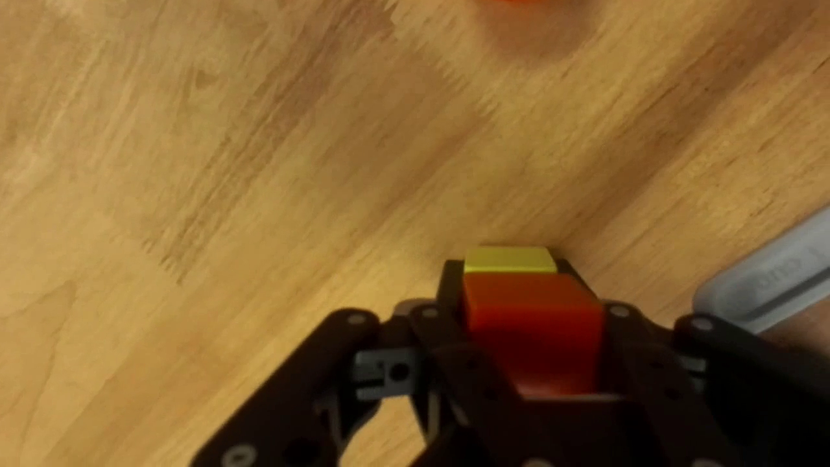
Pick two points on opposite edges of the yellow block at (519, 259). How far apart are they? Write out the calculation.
True span ≈ 2.9 cm
Edge pixels: (464, 260), (553, 259)
Span in the image = √((553 − 464)² + (260 − 259)²) = 89 px
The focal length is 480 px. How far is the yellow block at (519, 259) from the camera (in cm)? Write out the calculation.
Distance = focal length × true span / span in the image = 480 × 2.9 / 89 = 15.6 cm
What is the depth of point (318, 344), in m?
0.11
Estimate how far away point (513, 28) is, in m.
0.16
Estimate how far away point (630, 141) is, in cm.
15.9
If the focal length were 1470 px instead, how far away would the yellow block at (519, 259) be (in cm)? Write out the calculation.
Distance = focal length × true span / span in the image = 1470 × 2.9 / 89 = 47.9 cm
